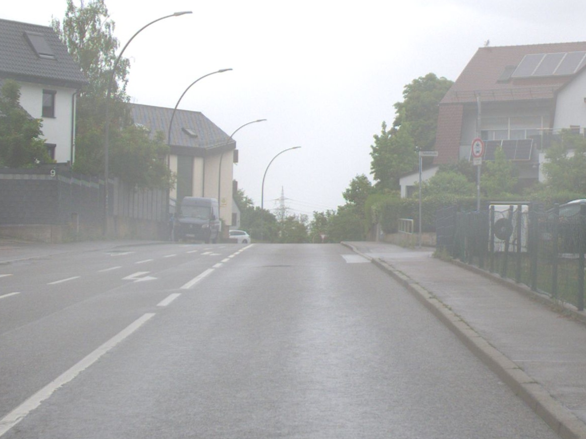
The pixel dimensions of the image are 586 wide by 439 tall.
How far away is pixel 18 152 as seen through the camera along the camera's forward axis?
65.7 m

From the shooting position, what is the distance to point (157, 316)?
67.5 feet

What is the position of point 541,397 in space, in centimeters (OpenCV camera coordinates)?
(168, 120, 1164)

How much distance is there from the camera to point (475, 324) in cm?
1779

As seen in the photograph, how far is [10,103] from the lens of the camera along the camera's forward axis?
217 feet

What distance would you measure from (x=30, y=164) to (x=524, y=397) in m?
53.2

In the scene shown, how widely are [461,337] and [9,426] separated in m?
7.04

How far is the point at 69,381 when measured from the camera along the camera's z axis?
1362cm

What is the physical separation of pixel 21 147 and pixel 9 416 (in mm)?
55328

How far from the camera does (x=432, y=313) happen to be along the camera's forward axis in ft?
66.8

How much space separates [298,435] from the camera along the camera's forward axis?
34.2 ft

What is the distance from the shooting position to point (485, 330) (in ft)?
55.7

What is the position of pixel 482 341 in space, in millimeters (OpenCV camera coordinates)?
(1752, 1126, 15957)

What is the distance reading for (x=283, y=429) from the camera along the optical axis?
35.5ft

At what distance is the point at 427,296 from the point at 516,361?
10.2 meters

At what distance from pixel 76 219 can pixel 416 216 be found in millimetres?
13721

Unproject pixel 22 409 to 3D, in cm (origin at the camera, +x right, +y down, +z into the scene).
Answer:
(-184, 129, 1186)
